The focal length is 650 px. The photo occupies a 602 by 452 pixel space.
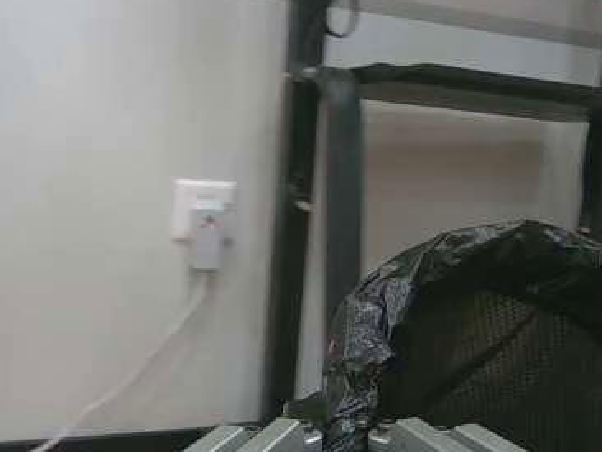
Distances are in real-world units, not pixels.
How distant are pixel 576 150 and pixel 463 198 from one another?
0.784ft

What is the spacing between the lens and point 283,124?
0.821 meters

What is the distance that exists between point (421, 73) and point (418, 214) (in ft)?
1.332

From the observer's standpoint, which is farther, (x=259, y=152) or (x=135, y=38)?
(x=259, y=152)

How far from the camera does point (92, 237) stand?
34.81 inches

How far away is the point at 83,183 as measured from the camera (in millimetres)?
869

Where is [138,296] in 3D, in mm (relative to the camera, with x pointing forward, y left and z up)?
(916, 230, -101)

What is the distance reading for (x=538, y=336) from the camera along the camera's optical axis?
269 millimetres

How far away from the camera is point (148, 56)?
34.40 inches

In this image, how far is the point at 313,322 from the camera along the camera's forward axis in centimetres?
99.3

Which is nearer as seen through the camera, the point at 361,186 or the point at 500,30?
the point at 361,186

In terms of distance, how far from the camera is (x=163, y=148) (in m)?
0.897

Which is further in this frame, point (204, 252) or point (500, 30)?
point (500, 30)

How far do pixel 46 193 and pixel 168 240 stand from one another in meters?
0.173

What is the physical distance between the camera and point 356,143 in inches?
27.51

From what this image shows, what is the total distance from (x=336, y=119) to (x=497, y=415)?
18.69 inches

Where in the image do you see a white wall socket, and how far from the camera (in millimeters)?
[204, 209], 911 millimeters

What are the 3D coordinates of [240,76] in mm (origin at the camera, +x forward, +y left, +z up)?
(918, 83, 209)
